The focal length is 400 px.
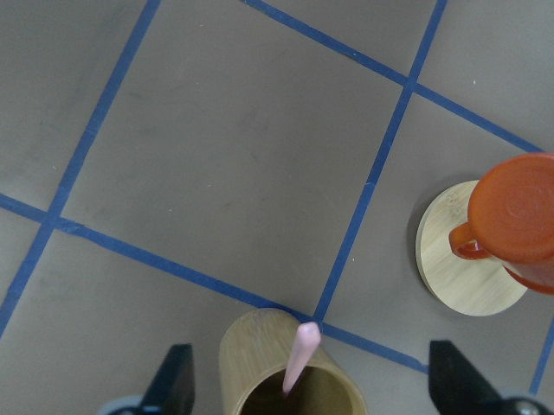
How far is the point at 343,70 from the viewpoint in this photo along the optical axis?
14.35 inches

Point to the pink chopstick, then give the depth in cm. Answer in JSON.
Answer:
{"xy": [296, 357], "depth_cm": 16.9}

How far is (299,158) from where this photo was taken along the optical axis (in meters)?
0.356

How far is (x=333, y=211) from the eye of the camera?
1.184 feet

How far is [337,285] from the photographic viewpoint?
0.360m

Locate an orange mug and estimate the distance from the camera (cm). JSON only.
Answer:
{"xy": [518, 207], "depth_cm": 22.8}

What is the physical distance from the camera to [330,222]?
1.182ft

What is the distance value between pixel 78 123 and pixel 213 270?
6.41 inches

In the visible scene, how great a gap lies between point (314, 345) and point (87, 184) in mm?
256

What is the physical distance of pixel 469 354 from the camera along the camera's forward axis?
0.382m

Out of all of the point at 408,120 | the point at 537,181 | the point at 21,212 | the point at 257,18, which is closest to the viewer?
the point at 537,181

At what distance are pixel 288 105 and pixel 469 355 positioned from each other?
0.292m

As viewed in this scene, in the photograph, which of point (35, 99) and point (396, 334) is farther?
point (396, 334)

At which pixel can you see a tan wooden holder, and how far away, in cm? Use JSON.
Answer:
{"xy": [247, 354], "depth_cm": 26.0}

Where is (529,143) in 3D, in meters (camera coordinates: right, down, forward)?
(0.247, -0.061, 0.398)

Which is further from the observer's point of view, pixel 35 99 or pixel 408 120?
pixel 408 120

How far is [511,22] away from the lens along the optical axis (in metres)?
0.397

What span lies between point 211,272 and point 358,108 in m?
0.198

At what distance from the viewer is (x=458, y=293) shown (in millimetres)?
371

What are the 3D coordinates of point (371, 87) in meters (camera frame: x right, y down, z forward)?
(0.083, -0.108, 0.369)
